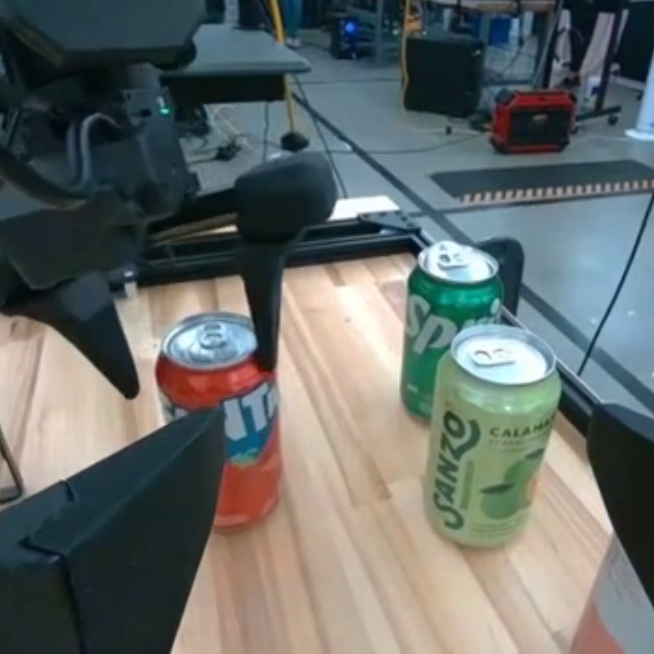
Suppose a light puff of air blows the red can seen at 210,376 slightly toward the camera's left. Do the red can seen at 210,376 and the green can seen at 497,378 end up closer together or further apart?

further apart

If the red can seen at 210,376 were mistakenly moved to exactly where the green can seen at 497,378 is, would it shift to the left or right?

right

